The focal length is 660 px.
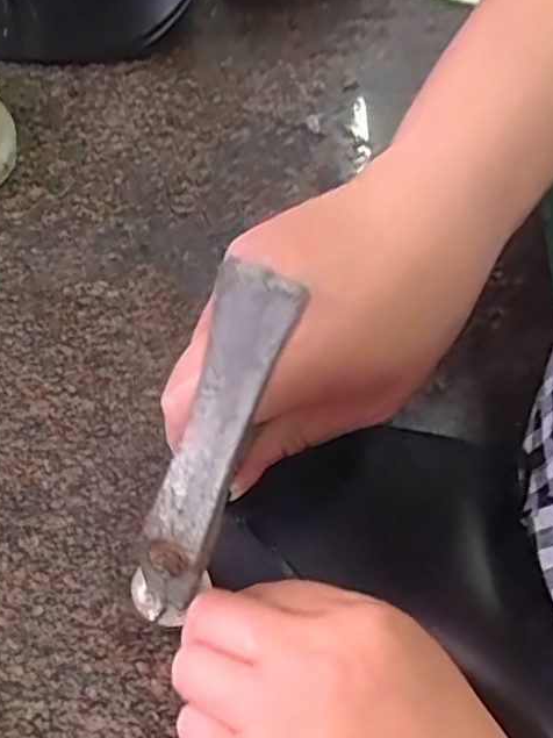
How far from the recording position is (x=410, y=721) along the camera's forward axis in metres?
0.167

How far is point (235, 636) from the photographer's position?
18.5 cm

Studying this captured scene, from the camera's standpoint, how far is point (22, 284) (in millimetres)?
352

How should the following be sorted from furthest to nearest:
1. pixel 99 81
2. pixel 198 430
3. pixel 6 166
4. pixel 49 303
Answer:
pixel 99 81
pixel 6 166
pixel 49 303
pixel 198 430

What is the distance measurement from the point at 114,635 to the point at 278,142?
296 millimetres

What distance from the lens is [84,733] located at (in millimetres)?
221

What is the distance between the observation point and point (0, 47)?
45.6 centimetres

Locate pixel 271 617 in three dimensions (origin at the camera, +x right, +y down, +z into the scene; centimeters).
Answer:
(-0.1, 7.3, 18.8)

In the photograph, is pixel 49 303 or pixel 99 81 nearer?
pixel 49 303

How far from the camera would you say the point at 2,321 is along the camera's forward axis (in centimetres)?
33.7

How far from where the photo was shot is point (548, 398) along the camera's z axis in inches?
10.50

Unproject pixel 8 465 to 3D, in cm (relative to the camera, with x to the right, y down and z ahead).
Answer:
(-12.3, 4.3, 28.8)

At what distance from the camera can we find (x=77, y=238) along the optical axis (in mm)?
374

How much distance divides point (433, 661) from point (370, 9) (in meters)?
0.431

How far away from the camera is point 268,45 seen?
47.9 centimetres

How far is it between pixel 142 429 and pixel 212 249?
11.2 cm

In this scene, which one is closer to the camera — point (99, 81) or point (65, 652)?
point (65, 652)

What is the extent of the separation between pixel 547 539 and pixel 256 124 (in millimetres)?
289

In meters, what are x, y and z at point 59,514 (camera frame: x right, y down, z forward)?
(-0.095, 0.063, 0.276)

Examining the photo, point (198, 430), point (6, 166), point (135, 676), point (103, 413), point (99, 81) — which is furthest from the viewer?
point (99, 81)

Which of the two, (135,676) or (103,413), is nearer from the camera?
(135,676)

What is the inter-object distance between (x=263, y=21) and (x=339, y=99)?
0.089m

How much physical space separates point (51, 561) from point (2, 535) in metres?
0.026
